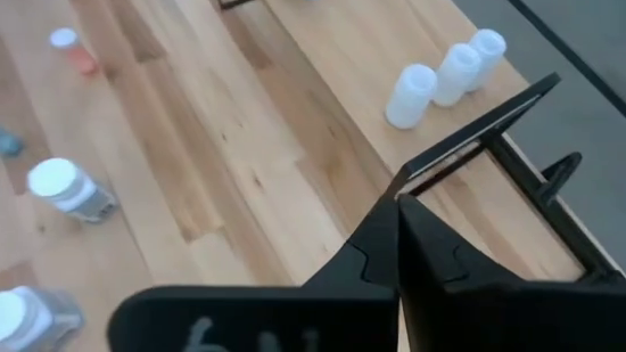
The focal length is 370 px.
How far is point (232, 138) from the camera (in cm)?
48.3
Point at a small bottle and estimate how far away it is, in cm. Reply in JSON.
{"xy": [414, 90], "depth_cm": 30.5}
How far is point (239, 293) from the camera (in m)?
0.035
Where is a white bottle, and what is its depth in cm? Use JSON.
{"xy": [60, 182], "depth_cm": 34.5}
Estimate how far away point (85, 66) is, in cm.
47.8
